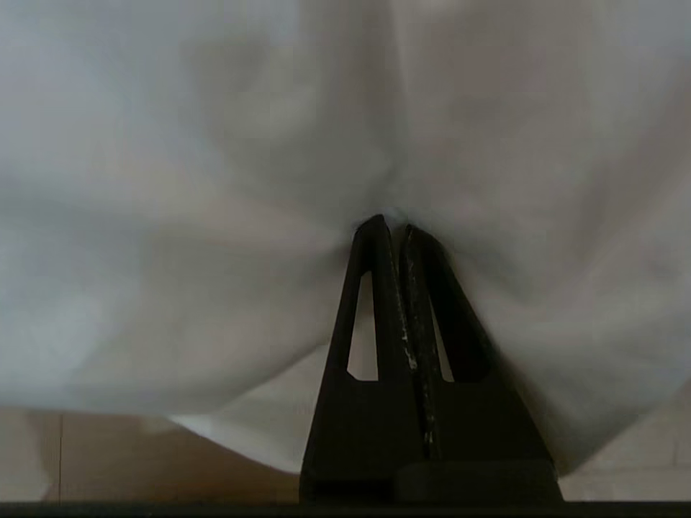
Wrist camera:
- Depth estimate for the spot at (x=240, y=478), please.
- 0.569 m
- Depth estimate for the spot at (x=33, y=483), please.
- 0.591 m
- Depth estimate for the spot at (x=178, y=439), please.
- 0.579 m
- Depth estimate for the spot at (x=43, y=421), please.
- 0.597 m
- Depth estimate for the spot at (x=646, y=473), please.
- 0.530 m
